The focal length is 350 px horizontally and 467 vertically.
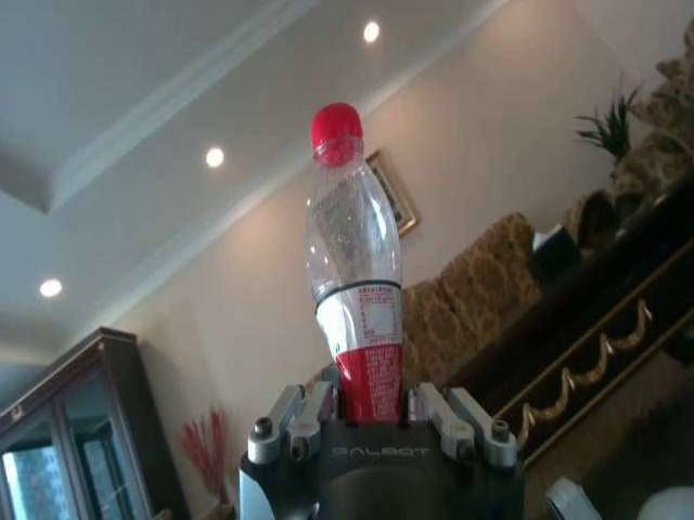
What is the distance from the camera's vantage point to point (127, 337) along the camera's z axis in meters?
2.970

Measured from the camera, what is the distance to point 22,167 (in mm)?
2099

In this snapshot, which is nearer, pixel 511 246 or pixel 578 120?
pixel 511 246

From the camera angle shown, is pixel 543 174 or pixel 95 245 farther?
pixel 543 174

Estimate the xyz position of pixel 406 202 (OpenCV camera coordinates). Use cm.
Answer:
(46.9, -42.6, 313.5)

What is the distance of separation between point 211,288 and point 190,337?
0.357 meters

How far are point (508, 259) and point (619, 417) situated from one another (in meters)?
2.057

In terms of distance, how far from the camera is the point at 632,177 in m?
1.914

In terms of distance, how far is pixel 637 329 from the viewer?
0.798 metres

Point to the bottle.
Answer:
(356, 314)

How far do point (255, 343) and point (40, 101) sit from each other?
1.794 m

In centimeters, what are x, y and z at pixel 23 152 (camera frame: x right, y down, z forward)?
(-193.5, -50.2, 205.1)

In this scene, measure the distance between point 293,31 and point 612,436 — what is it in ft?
8.407

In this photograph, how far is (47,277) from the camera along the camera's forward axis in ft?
8.483

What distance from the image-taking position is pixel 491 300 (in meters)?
2.645

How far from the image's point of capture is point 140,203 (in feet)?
8.780

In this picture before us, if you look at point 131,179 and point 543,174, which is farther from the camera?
point 543,174

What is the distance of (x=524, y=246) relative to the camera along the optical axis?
8.739 feet
